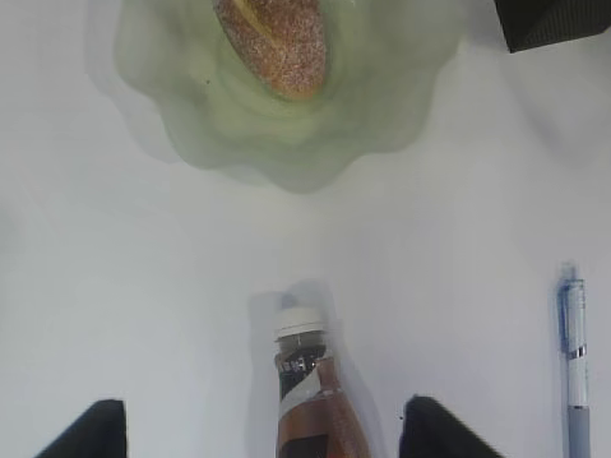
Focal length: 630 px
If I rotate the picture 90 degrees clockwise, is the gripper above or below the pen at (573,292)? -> above
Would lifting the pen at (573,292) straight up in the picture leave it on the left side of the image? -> no
